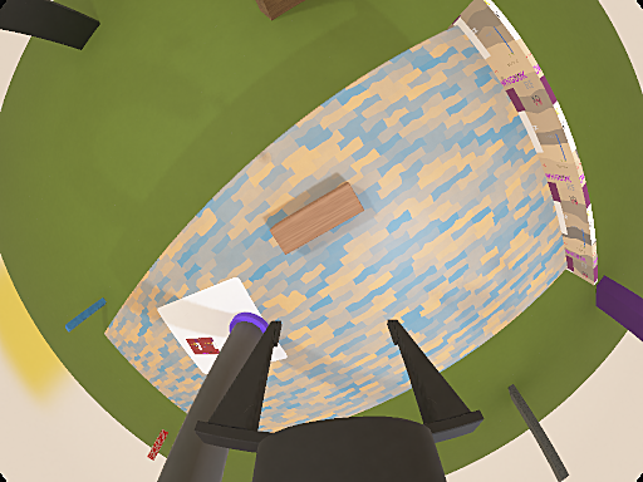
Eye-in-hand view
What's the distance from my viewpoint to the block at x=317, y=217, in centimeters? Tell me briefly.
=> I'd say 38.1 cm.
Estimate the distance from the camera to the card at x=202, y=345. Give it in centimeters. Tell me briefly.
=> It's roughly 52.6 cm from the lens.
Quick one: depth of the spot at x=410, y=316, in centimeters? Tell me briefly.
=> Roughly 47.8 cm.
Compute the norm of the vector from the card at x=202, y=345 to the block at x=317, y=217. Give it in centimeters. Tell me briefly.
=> My estimate is 43.8 cm.
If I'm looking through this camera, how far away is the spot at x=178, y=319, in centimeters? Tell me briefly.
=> 50.8 cm from the camera.
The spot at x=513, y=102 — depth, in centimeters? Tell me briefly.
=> I'd say 33.7 cm.
